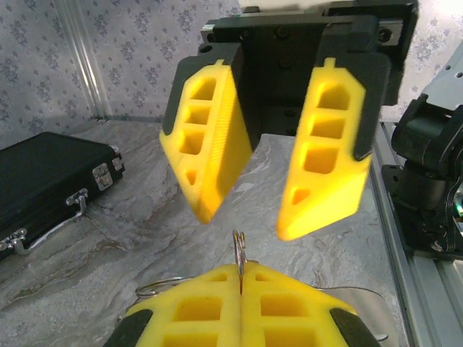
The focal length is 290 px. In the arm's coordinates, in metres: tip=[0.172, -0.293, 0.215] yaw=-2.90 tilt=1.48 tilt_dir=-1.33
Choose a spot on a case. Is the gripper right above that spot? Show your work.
Case: at (44, 181)
Spot straight below the gripper: below the image
Offset right in the image ≈ -0.281 m
Offset up in the image ≈ 0.272 m
Image right, in the arm's axes = (cos(yaw), sin(yaw)) = (cos(-2.90), sin(-2.90)) = (-0.971, -0.239)
Image up, in the arm's axes = (-sin(yaw), cos(yaw)) = (0.239, -0.971)
Move = offset right × image right + offset up × image up = -0.281 × (-0.971, -0.239) + 0.272 × (0.239, -0.971) = (0.338, -0.197) m
Target = tip + move = (0.172, -0.293) + (0.338, -0.197) = (0.510, -0.490) m
Distance to move = √(0.338² + (-0.197)²) = 0.391 m
Lined up (within 0.02 m)? 0.391 ≥ 0.02, so no
